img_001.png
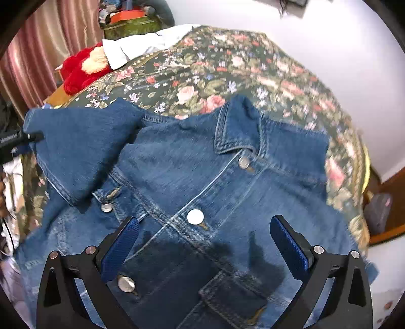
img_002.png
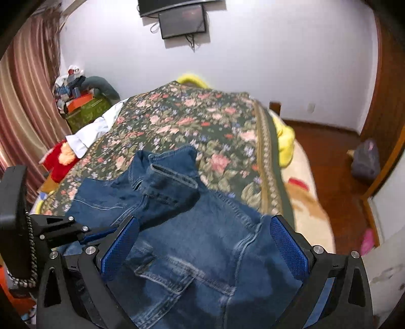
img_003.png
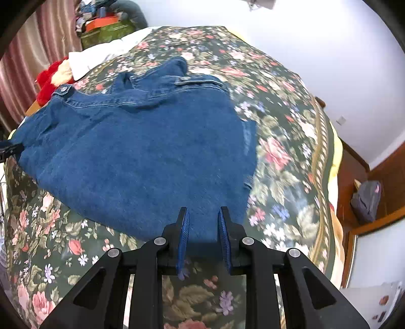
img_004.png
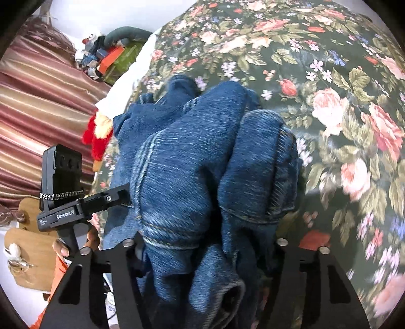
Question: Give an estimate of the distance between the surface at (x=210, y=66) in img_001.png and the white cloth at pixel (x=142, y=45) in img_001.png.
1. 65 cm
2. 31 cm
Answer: 2

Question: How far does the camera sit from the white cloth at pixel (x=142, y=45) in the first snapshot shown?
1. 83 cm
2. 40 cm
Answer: 2

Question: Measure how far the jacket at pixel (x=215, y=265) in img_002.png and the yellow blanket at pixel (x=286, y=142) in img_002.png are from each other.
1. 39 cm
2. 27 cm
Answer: 1

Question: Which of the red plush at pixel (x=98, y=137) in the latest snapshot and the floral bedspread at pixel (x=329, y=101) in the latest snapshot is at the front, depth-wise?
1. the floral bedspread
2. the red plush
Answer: 1

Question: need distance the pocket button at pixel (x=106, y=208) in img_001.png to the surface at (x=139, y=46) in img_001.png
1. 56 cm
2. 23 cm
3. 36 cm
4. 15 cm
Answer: 1

